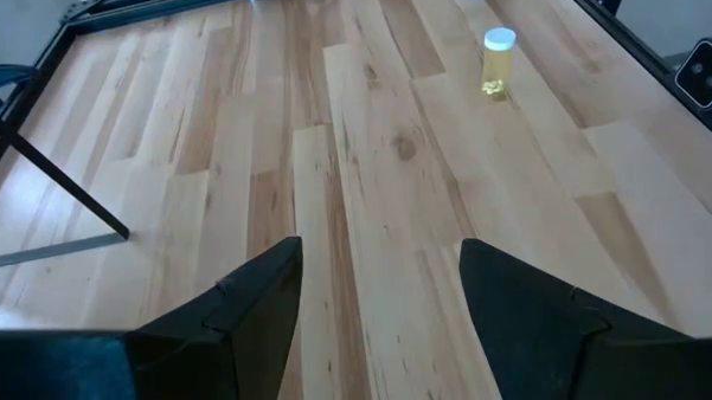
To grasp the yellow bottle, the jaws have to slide right.
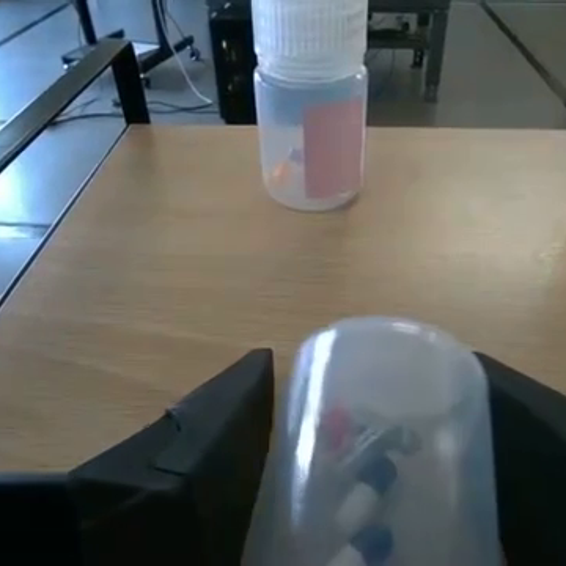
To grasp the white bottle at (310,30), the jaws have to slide left.
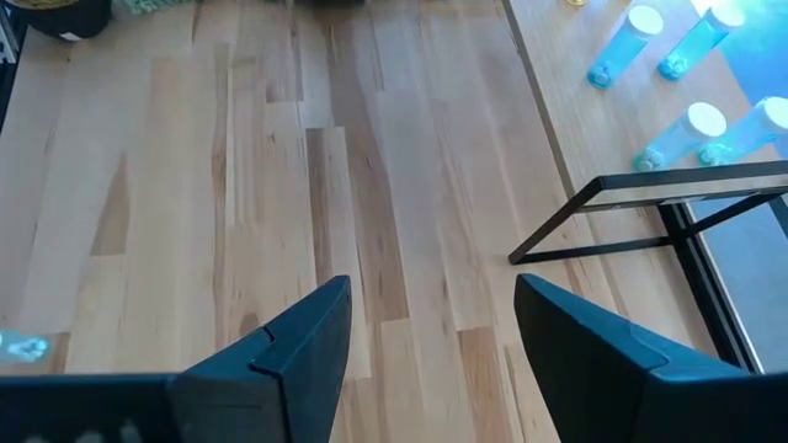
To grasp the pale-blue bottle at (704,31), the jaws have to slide right.
